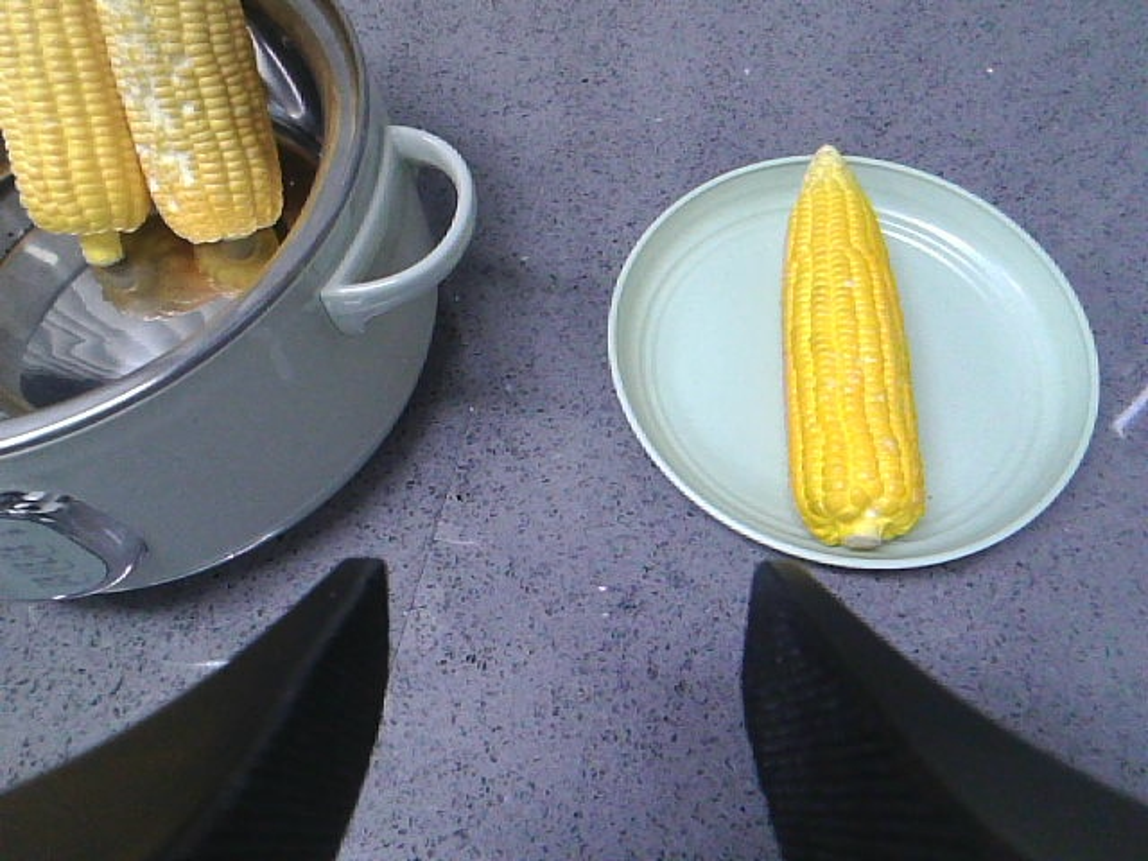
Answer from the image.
[INFO] range the green plate located at (1007, 381) to the pot located at (173, 434): 318 mm
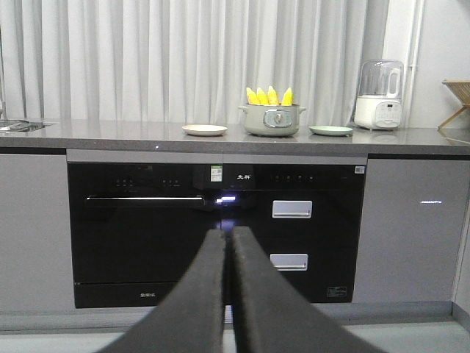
[INFO] range the white appliance located at (379, 95) to the cream plate located at (198, 130): 996 mm
